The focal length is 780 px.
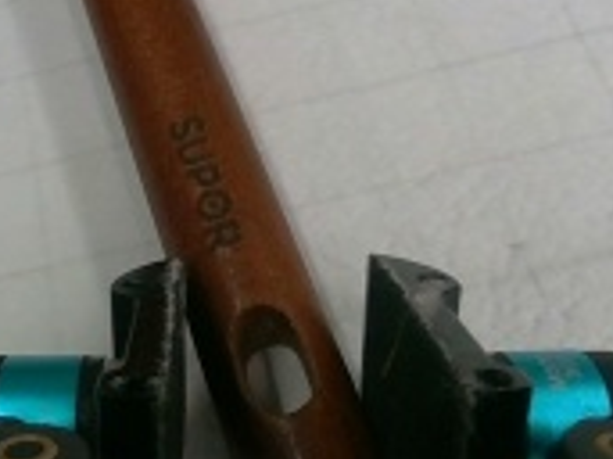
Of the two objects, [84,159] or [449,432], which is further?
[84,159]

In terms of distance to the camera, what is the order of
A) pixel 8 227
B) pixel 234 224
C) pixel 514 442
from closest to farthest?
pixel 514 442 → pixel 234 224 → pixel 8 227

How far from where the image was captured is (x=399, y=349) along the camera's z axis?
8.4 centimetres

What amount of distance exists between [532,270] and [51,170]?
7.8 cm

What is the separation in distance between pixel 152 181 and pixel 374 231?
0.128 feet

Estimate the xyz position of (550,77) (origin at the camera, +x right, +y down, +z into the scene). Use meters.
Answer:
(0.039, -0.025, 0.138)

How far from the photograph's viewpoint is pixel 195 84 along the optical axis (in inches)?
4.07

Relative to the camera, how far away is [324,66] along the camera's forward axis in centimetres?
13.9

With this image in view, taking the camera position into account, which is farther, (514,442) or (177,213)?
(177,213)

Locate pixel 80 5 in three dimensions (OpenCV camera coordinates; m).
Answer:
(-0.043, -0.042, 0.146)

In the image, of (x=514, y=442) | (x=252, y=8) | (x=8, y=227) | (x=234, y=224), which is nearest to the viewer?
(x=514, y=442)

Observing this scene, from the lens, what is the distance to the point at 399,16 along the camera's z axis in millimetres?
144

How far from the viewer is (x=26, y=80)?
0.138m

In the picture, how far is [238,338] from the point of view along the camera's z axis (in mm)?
89

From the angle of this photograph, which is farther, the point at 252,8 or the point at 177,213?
the point at 252,8

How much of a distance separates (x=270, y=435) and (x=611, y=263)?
63 millimetres

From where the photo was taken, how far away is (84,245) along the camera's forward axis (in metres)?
0.123

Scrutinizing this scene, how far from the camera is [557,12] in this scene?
0.145 meters

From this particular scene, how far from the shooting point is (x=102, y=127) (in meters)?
0.133

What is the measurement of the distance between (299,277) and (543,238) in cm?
4.8

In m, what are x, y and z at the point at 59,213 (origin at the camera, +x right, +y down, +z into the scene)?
(-0.041, -0.003, 0.125)

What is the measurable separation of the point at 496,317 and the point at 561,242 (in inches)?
0.63

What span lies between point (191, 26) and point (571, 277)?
0.066 metres
